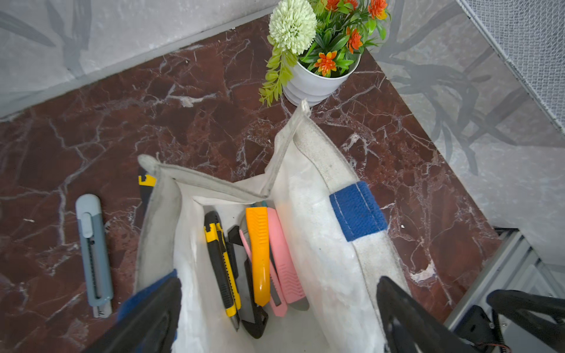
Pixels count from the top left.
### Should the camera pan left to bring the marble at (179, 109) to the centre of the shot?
yes

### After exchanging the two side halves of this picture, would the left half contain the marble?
no

